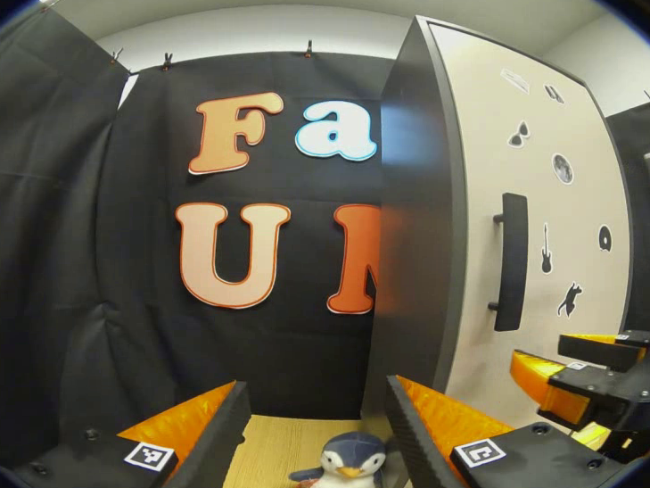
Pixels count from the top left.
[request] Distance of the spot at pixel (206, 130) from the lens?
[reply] about 73.8 centimetres
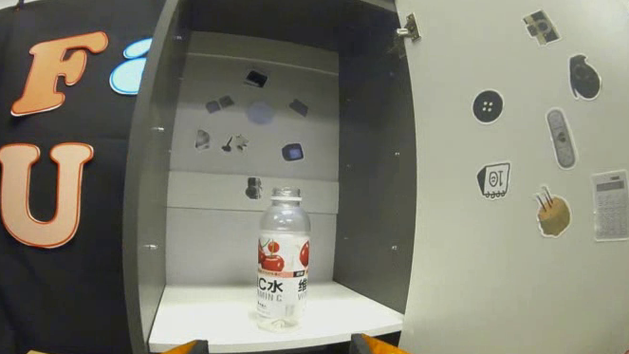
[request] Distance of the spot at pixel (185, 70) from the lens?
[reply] about 57.6 centimetres
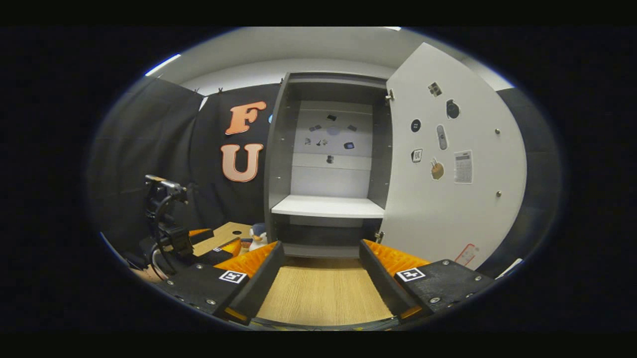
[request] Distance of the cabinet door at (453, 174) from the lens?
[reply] about 18.4 centimetres
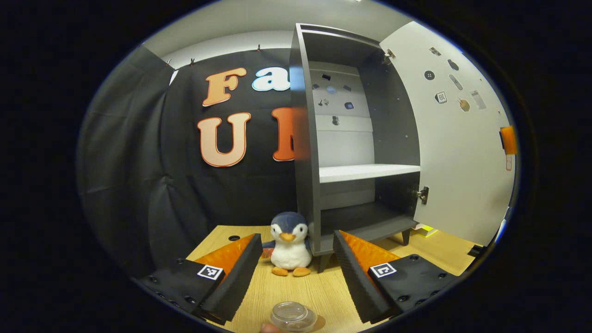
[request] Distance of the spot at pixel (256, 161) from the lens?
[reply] about 69.6 centimetres
